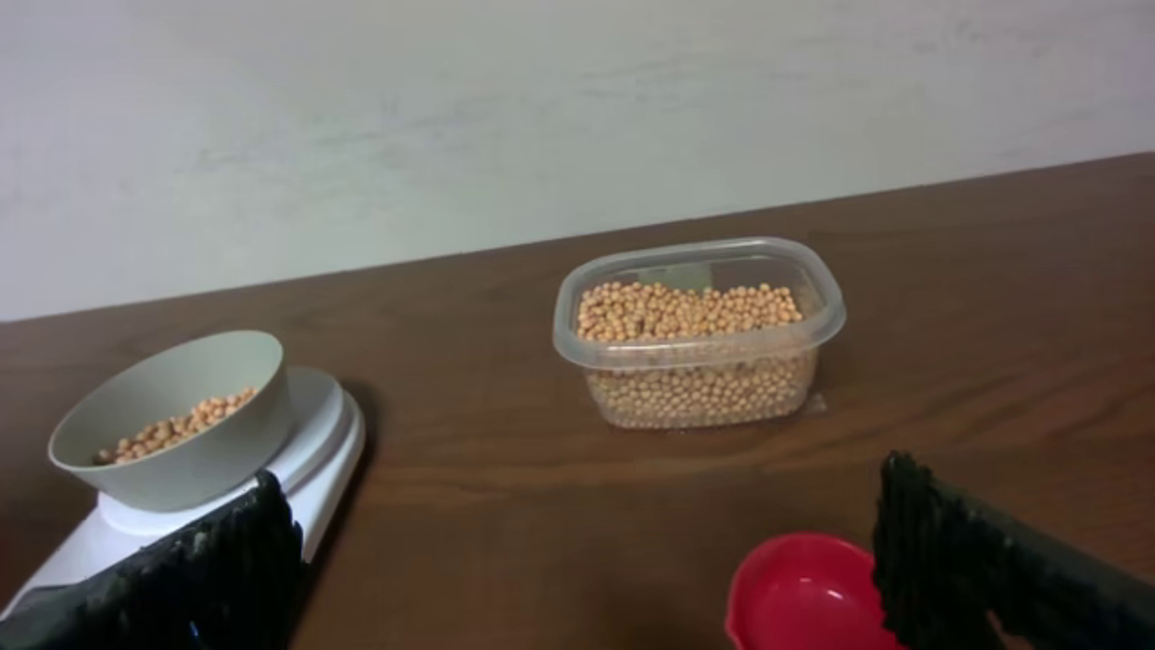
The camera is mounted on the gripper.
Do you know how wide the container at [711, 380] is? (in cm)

Roughly 15.2 cm.

